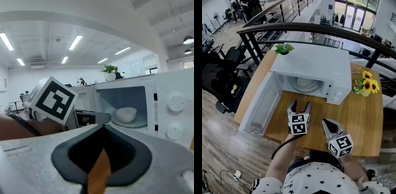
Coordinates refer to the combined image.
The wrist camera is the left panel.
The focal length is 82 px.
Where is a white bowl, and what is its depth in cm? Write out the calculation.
Location: (126, 114)
Edges: (115, 115), (136, 115)
Apparent span = 136 - 115 = 21 px
Physical span ≈ 9.3 cm
Distance = focal length * physical span / apparent span = 82 * 9.3 / 21 = 36.3 cm
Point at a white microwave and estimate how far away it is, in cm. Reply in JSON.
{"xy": [175, 105], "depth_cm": 14.6}
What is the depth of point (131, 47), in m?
4.473
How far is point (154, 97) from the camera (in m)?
0.227
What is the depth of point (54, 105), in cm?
12.0
